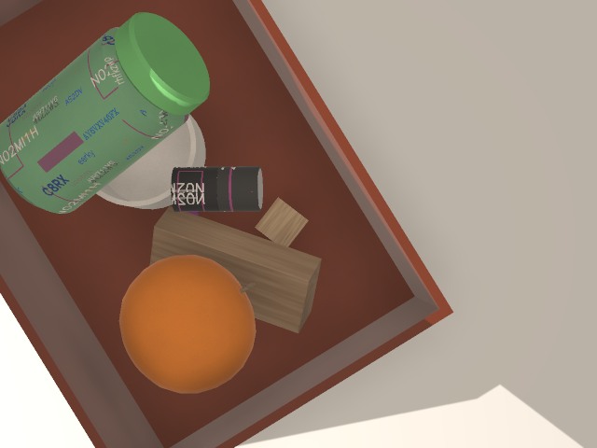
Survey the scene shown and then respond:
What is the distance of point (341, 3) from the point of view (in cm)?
94.6

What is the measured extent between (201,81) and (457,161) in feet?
0.747

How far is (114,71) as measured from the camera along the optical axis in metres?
0.758

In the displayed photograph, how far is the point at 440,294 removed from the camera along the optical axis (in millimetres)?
775

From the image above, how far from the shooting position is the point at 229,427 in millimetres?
833

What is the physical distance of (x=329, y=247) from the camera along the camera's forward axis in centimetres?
94.2

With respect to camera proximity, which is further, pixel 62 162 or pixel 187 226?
pixel 187 226

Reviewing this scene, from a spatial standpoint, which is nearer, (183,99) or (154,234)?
(183,99)

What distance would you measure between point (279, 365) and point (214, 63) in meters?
0.199

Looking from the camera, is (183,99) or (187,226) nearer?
(183,99)

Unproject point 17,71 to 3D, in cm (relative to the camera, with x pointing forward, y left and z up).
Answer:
(94.3, 18.2, 9.9)

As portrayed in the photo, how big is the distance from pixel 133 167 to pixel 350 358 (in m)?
0.221

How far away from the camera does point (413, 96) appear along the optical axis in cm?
94.6

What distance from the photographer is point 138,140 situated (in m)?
0.776

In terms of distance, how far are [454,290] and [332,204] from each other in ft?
0.318

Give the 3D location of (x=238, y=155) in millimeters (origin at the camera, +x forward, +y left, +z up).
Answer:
(942, 39, 44)

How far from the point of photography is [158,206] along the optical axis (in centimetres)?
90.9
